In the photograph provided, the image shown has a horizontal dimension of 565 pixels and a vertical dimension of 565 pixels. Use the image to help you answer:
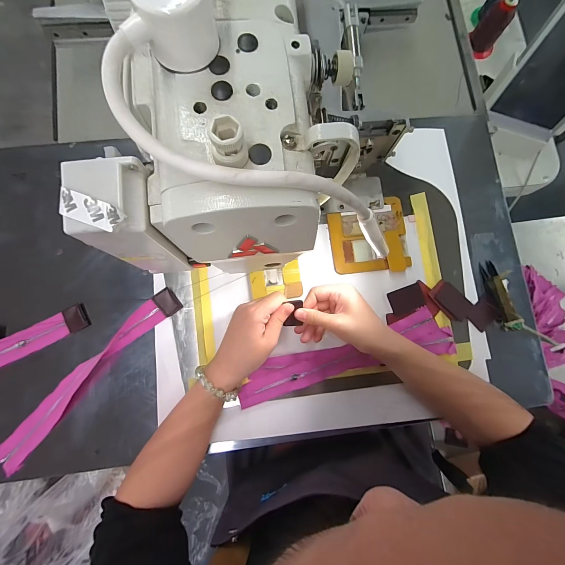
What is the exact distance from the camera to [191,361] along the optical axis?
0.395m

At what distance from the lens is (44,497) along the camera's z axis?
491 millimetres

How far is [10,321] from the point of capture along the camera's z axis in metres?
0.419

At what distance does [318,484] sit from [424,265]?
1.048ft

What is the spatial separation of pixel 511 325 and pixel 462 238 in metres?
0.142

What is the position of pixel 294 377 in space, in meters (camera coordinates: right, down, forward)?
(0.016, 0.129, 0.395)

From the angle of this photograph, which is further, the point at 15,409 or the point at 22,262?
the point at 22,262

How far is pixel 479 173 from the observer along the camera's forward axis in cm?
46.2

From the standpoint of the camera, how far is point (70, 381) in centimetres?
37.8

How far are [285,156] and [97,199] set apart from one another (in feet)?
0.363

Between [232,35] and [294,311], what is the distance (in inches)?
10.43

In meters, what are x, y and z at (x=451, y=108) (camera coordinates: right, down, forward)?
(0.283, -0.291, 0.483)

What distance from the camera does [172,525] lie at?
0.343m

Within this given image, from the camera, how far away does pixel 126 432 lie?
379 millimetres

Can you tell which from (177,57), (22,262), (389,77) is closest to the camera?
(177,57)

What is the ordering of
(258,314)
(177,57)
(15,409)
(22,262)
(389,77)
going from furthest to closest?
(389,77) > (22,262) > (15,409) > (258,314) > (177,57)

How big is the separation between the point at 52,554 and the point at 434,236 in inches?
29.98

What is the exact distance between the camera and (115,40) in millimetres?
141

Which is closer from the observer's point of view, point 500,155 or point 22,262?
point 22,262

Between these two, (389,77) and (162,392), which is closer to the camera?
(162,392)

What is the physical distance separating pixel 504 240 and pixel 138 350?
561 mm

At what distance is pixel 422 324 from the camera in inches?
16.14

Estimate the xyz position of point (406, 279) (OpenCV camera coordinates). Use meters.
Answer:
(0.181, -0.004, 0.422)
